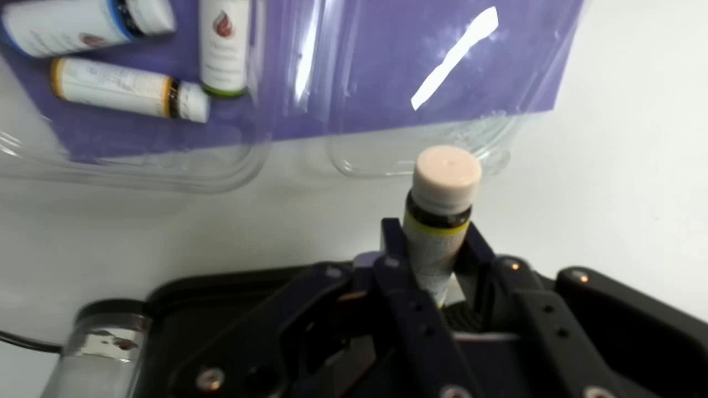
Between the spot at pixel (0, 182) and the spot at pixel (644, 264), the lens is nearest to the spot at pixel (0, 182).
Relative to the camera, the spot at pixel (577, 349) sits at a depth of 0.083 m.
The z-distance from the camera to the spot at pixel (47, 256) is 0.324 m.
